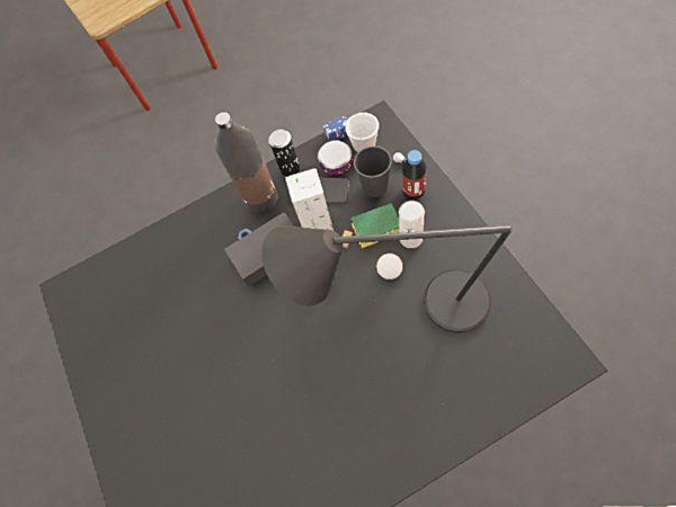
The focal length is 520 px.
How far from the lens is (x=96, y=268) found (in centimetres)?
130.9

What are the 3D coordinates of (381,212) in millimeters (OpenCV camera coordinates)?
(102, -97, 1238)

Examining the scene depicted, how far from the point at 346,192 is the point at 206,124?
132.3 cm

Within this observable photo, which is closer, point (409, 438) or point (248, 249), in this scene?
point (409, 438)

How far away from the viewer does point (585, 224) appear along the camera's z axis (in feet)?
6.43

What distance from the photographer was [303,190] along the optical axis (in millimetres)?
1118

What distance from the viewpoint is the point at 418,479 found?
40.13 inches

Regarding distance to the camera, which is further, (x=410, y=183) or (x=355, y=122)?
(x=355, y=122)

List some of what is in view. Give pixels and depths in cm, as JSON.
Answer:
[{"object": "can", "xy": [411, 221], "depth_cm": 111.1}, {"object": "cup", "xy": [373, 166], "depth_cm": 128.8}, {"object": "bottle", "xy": [245, 165], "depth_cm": 114.1}, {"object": "box", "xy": [336, 129], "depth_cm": 135.8}]

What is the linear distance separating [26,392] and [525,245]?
1.94 meters

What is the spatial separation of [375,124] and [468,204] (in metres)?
0.30

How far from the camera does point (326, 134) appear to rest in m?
1.39

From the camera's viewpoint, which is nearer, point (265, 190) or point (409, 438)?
point (409, 438)

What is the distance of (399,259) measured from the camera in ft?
3.85

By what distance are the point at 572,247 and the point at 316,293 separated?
4.642 ft

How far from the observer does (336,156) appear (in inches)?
52.16

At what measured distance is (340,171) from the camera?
1333 millimetres

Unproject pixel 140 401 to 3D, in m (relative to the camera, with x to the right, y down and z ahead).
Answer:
(-0.437, 0.327, 1.150)
